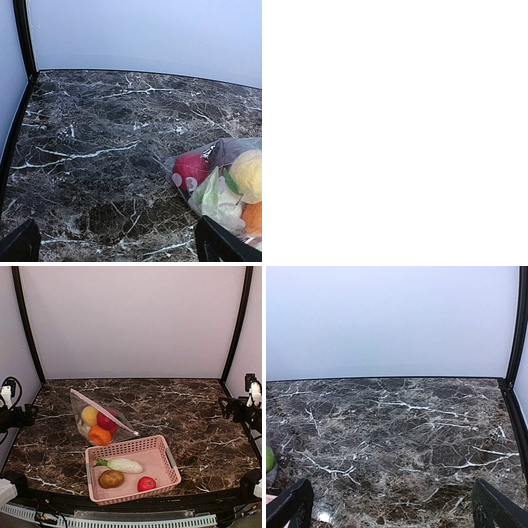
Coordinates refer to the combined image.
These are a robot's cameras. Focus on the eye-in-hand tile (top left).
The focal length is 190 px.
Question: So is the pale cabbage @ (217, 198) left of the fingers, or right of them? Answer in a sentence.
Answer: To reach the pale cabbage @ (217, 198), the hand has to go right.

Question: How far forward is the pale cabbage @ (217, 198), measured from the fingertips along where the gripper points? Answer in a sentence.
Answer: The axial distance from the jaws to the pale cabbage @ (217, 198) is 4.4 inches.

